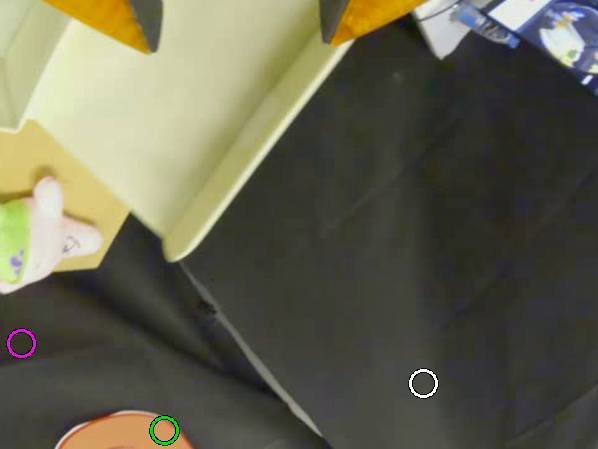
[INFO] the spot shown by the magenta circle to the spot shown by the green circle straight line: 31.7 centimeters
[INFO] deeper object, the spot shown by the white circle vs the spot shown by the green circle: the spot shown by the white circle
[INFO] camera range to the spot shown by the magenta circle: 56.1 centimeters
